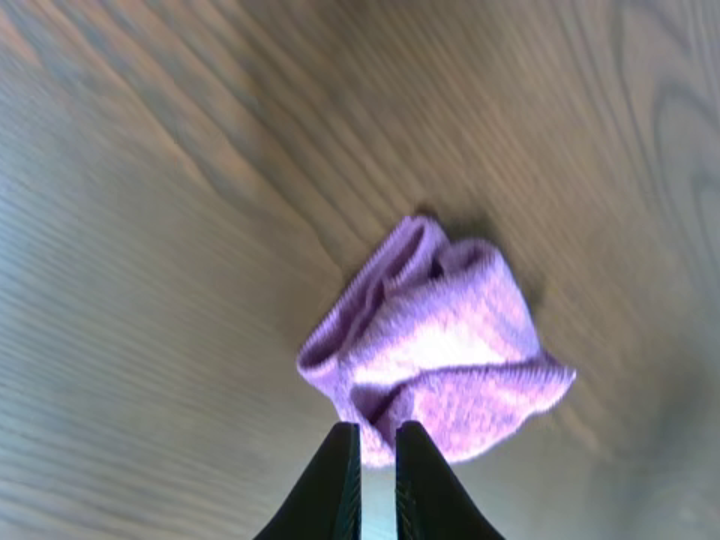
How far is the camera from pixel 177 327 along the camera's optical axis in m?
0.235

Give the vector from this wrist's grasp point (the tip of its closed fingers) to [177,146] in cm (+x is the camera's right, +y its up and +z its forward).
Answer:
(-7.8, 8.7, 11.3)

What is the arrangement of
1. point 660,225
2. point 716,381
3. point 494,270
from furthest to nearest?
point 716,381 > point 660,225 > point 494,270

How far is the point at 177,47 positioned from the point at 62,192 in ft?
0.243

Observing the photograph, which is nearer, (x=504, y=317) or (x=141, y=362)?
(x=141, y=362)

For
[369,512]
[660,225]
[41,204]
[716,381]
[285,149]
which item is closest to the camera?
[41,204]

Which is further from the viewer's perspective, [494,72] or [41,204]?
[494,72]

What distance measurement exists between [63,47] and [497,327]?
23.1cm

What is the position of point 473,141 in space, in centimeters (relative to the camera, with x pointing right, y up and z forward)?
(6.6, 7.5, 28.2)

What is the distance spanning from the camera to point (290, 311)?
26.1 centimetres

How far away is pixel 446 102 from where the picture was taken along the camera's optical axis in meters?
0.265

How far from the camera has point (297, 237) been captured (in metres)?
0.249

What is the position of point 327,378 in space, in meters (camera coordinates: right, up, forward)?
(-0.017, -0.058, 0.260)

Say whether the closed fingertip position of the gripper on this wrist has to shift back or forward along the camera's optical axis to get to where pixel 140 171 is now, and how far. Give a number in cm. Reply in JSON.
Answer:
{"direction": "forward", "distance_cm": 11.0}

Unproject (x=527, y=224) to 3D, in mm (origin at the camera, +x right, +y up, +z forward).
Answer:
(113, 31, 326)

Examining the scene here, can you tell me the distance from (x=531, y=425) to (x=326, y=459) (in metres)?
0.382

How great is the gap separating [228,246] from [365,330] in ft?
0.255

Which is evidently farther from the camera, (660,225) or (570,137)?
(660,225)

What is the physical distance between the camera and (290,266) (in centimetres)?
25.3

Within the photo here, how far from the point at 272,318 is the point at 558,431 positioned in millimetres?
313

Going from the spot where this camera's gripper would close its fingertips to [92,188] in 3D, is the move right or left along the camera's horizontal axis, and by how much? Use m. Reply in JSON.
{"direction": "left", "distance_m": 0.109}

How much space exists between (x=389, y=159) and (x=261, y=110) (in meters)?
0.073

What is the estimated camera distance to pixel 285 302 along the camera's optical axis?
0.846ft

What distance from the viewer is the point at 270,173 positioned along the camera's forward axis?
0.758 feet

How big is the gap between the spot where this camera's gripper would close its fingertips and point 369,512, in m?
0.287

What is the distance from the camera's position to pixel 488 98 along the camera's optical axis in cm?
27.8

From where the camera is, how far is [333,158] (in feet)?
0.801
